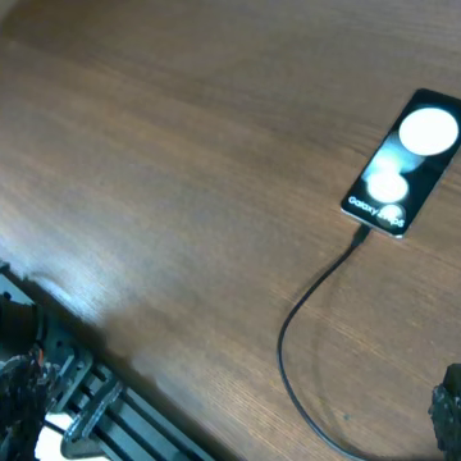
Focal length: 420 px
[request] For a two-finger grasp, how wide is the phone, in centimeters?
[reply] ~6.9 centimeters
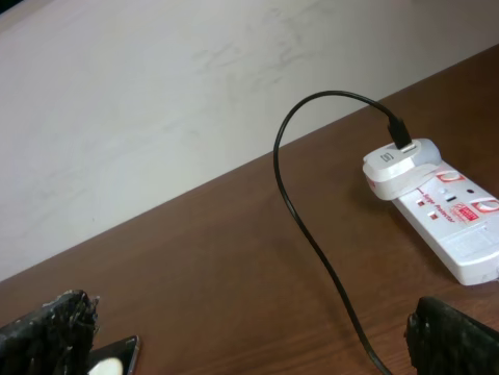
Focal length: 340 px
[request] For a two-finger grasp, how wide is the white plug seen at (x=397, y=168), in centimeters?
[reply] ~7.0 centimeters
